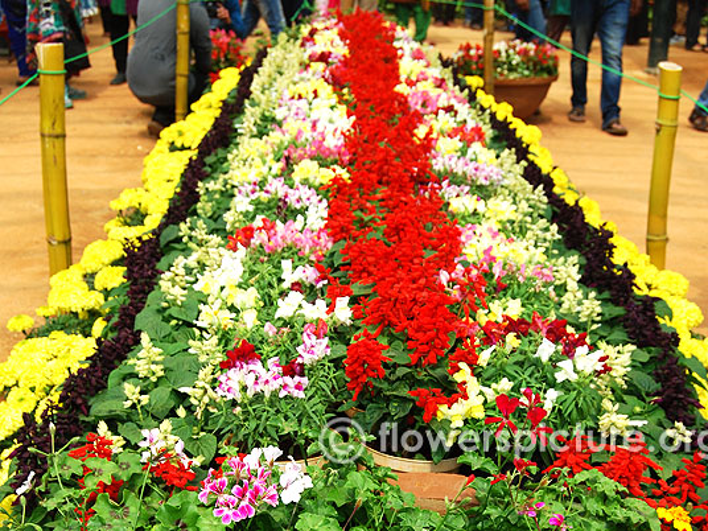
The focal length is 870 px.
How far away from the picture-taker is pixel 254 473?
87.7 inches

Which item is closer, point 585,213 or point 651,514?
point 651,514

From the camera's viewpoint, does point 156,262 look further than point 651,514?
Yes

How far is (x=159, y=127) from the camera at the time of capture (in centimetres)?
776

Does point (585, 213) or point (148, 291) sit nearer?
point (148, 291)

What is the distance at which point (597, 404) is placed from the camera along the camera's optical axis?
8.93 feet

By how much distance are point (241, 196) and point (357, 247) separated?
1.02m

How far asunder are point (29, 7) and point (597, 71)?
23.8 ft

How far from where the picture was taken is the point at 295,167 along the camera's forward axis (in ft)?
14.9

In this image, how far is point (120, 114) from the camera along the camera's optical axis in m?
8.61

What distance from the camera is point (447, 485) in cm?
253

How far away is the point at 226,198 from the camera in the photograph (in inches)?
176

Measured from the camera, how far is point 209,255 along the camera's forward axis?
358cm

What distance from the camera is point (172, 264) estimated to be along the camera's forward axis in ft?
12.2

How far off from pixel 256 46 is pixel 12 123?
243 cm

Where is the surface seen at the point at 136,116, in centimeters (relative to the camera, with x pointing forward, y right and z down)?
(855, -213, -145)

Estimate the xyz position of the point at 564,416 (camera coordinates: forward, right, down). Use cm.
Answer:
(269, 65, 46)

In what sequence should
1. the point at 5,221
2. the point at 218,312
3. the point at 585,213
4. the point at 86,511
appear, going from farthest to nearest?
the point at 5,221, the point at 585,213, the point at 218,312, the point at 86,511

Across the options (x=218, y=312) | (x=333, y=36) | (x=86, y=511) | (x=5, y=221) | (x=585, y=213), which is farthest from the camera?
(x=333, y=36)

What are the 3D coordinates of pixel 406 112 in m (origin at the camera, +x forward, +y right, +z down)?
(5.70, 0.34, -0.99)

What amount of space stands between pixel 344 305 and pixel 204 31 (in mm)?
5090

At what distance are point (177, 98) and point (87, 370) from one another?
471 centimetres

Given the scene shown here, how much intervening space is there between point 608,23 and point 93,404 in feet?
23.0
